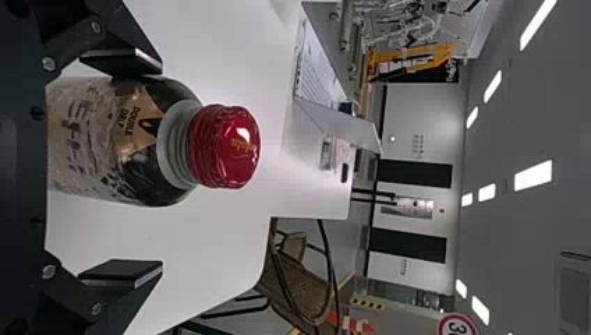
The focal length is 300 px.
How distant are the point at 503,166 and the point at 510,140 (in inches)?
19.92

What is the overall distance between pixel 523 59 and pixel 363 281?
21.004ft

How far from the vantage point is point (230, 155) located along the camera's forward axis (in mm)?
128

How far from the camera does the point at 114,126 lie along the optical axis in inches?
4.84

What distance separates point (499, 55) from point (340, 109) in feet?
21.519

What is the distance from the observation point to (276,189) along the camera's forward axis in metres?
0.806

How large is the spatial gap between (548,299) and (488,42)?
5999 mm

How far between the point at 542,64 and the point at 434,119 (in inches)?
155.75

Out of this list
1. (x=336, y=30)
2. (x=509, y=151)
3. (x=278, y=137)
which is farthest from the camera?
(x=509, y=151)

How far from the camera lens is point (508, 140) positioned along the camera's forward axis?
208.82 inches

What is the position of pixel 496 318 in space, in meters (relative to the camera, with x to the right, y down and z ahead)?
(3.234, 2.503, 4.914)

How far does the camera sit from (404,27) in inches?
180.76

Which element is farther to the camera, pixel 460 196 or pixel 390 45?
pixel 460 196

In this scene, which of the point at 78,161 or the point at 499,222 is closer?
the point at 78,161

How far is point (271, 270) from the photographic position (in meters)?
1.193

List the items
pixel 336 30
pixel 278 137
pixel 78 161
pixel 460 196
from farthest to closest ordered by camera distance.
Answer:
pixel 460 196
pixel 336 30
pixel 278 137
pixel 78 161

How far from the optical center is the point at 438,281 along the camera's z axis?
7.992 metres

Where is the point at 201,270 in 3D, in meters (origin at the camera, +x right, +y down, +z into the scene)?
(-0.110, 0.116, 0.338)

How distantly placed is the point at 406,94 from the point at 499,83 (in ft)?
8.561

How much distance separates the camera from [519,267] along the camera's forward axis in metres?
4.296

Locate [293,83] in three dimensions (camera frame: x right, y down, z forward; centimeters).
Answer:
(-1.7, -23.0, 83.6)

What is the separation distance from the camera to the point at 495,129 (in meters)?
6.049

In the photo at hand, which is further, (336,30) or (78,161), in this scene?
(336,30)
